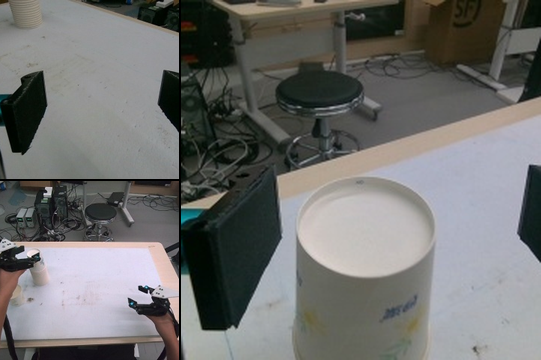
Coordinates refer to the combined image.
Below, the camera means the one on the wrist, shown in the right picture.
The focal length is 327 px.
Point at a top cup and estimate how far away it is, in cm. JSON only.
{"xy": [366, 270], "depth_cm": 10.6}
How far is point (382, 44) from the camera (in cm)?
269.8
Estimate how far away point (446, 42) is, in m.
2.417
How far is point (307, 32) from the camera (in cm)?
174.8
